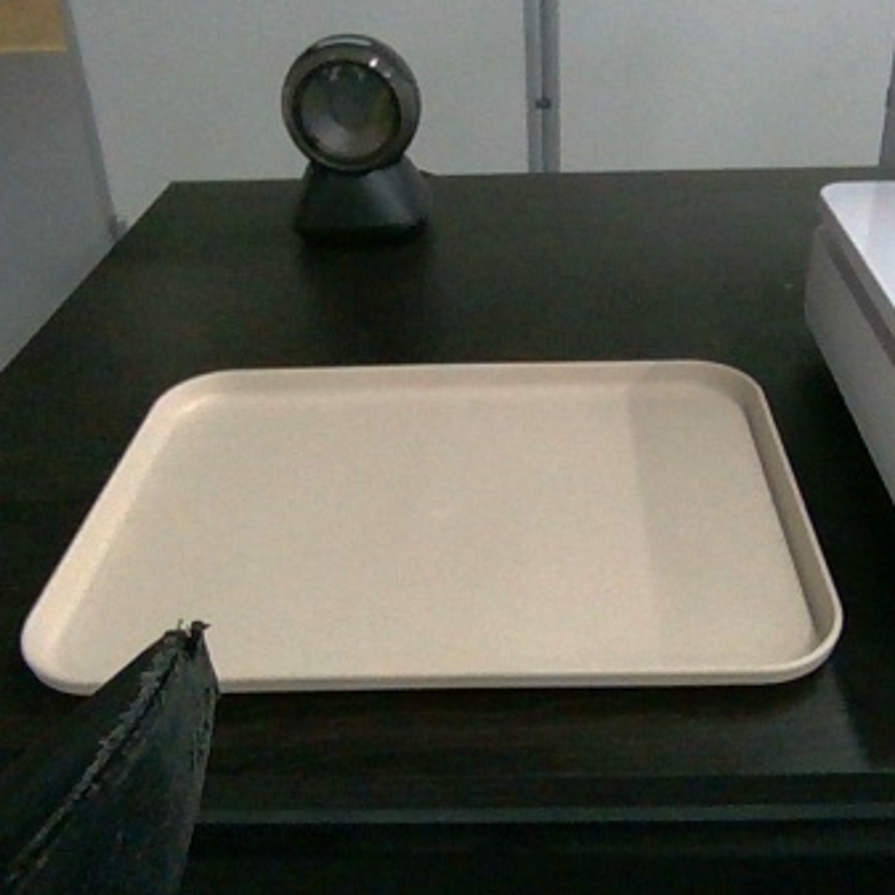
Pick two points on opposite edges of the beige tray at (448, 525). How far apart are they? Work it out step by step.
Actual span ~ 30.7 cm
Opposite edges: (82, 531), (809, 521)
Span in pixels = sqrt((809 - 82)**2 + (531 - 521)**2) = 727 px
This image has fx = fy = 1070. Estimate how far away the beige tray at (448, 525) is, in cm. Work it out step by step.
Depth = focal length * actual span / span in pixels = 1070 * 30.7 / 727 = 45.2 cm
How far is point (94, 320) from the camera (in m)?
0.658
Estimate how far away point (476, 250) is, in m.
0.728
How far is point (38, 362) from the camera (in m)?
0.611
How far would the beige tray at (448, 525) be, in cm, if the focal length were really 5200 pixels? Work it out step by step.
Depth = focal length * actual span / span in pixels = 5200 * 30.7 / 727 = 219.6 cm
